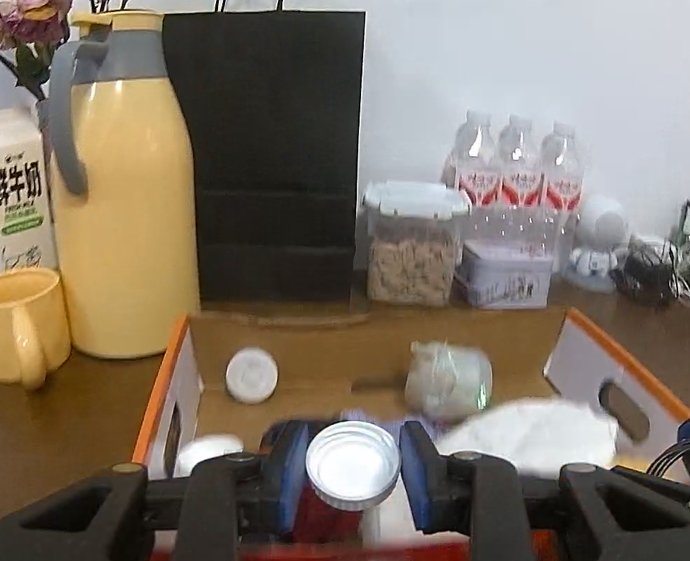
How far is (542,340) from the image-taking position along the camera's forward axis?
0.431 metres

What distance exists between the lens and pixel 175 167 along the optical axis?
436mm

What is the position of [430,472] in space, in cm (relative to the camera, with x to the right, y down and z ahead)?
(1.9, 4.2, 10.7)

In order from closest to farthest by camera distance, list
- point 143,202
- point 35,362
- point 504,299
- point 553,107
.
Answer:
point 35,362, point 143,202, point 504,299, point 553,107

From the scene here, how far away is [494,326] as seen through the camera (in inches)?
16.42

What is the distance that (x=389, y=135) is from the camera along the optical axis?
0.656m

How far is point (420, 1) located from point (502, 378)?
1.551 ft

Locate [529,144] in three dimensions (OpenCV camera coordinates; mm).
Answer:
(248, -187, 659)

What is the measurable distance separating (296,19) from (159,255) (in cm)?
27.9

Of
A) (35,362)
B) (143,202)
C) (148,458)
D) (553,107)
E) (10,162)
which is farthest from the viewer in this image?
(553,107)

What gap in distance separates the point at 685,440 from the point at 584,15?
64.7 centimetres

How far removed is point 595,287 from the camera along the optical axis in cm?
68.9

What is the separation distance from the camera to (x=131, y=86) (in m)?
0.393

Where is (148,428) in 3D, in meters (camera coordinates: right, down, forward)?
(-0.101, 0.075, 0.247)

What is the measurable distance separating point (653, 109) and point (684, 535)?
0.794m

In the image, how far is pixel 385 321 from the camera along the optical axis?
0.404 metres

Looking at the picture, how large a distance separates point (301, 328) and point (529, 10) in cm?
53.4

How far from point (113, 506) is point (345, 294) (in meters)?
0.520

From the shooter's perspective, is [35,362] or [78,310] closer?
[35,362]

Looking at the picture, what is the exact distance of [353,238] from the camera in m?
0.577

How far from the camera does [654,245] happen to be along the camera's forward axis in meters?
0.668

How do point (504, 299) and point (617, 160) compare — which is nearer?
point (504, 299)

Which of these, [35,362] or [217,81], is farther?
[217,81]
